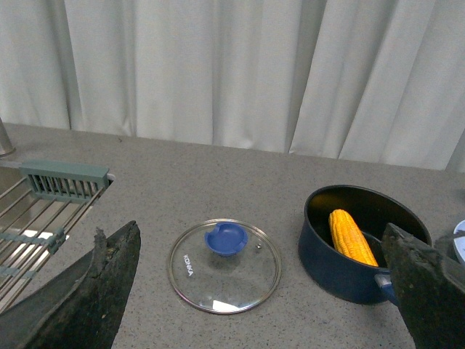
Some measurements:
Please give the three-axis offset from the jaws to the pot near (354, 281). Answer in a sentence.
My fingers reach the pot near (354, 281) once I move 0.146 m right, 0.230 m down and 0.174 m forward.

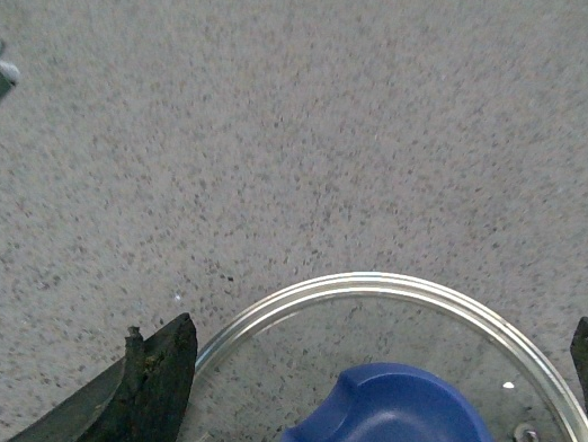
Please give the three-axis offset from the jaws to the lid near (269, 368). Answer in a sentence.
My fingers reach the lid near (269, 368) once I move 0.038 m left, 0.064 m down and 0.054 m forward.

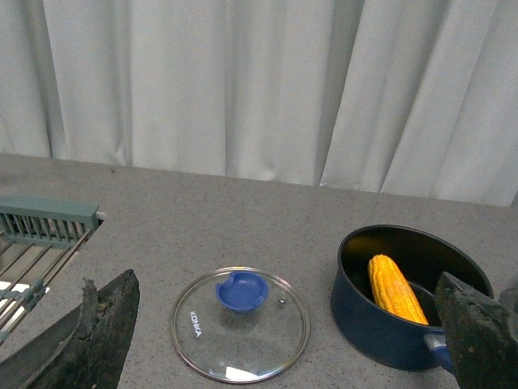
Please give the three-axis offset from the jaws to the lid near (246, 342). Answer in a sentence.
My fingers reach the lid near (246, 342) once I move 0.015 m left, 0.264 m down and 0.206 m forward.

